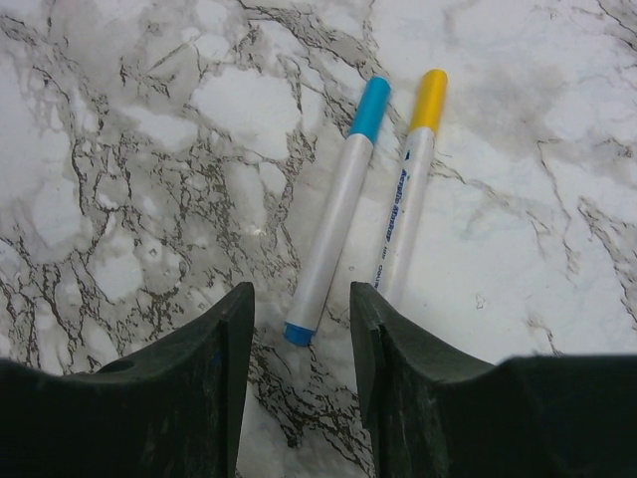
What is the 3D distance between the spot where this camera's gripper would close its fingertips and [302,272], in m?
0.02

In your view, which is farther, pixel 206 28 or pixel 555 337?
pixel 206 28

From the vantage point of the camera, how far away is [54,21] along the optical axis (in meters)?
0.21

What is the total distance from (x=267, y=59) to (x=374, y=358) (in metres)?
0.16

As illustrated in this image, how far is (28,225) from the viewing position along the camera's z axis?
0.18m

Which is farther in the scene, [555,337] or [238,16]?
[238,16]

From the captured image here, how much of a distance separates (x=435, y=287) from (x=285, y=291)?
0.210ft

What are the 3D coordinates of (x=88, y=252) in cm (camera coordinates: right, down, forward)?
(-10.6, 0.5, 17.7)

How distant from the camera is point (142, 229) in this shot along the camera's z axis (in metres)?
0.18

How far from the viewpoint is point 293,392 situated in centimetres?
16.0

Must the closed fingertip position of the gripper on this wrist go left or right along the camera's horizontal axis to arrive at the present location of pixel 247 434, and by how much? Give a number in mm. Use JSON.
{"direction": "left", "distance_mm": 23}

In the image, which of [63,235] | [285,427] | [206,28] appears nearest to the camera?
[285,427]

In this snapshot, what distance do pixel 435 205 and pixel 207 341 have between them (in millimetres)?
121

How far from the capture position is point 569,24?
19.0 cm

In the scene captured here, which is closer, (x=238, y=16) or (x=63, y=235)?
(x=63, y=235)

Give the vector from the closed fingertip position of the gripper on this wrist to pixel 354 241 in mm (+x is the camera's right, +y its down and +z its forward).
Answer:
(22, -18, 24)

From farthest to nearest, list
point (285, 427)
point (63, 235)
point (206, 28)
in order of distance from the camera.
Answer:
1. point (206, 28)
2. point (63, 235)
3. point (285, 427)

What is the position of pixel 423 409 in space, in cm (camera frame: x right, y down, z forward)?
(1.3, 2.1, 4.8)

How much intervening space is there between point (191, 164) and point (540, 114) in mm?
165

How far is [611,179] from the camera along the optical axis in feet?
0.57

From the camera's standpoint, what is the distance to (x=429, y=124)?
171mm

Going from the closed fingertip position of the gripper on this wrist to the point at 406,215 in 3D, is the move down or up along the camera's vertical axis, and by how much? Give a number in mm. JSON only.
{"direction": "up", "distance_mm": 29}

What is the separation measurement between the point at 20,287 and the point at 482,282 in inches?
8.06

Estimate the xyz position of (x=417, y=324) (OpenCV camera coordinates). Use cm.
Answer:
(4.1, 3.5, 16.4)

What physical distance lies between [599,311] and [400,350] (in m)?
0.13

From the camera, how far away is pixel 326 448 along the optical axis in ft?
0.51

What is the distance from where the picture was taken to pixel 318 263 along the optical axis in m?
0.17
